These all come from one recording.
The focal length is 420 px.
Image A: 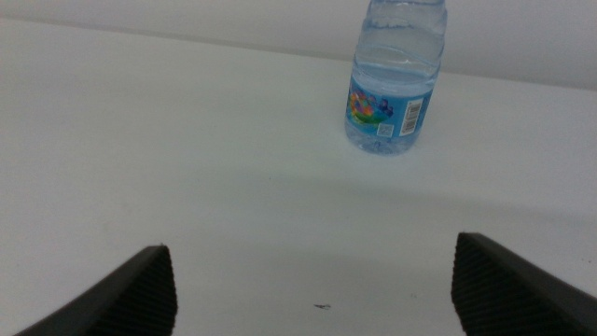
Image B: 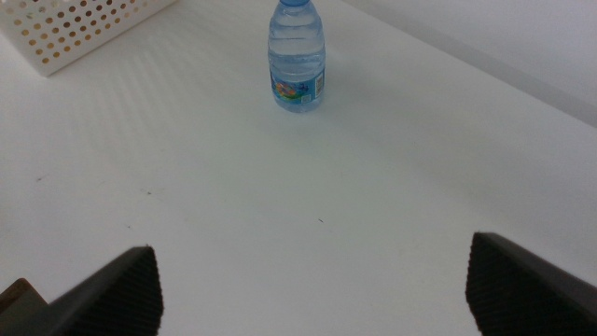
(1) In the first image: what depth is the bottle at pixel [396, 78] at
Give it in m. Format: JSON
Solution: {"result_m": 0.335}
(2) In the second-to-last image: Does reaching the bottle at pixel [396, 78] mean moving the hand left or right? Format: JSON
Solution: {"result": "right"}
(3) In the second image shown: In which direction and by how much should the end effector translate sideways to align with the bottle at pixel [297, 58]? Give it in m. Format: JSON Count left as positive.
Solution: {"left_m": 0.008}
